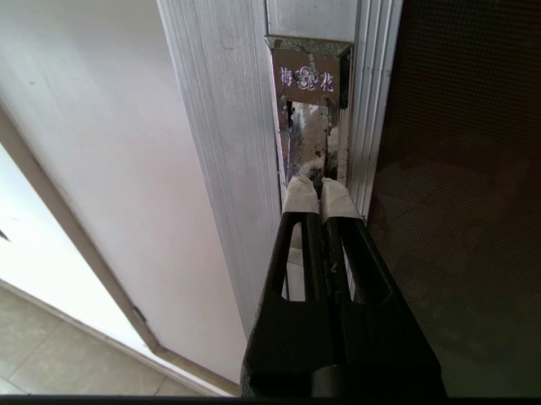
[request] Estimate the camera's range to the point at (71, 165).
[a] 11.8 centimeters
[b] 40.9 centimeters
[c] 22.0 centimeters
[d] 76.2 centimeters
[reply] d
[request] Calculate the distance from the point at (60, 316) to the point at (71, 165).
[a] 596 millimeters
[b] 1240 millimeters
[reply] b
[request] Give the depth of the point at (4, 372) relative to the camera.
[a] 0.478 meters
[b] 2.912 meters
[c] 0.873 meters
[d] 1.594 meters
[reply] d
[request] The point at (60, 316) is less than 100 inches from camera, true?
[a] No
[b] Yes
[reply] b
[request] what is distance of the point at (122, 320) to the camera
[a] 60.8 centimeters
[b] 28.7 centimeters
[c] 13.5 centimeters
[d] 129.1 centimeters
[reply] d
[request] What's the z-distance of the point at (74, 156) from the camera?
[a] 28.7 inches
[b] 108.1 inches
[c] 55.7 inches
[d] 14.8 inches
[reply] a
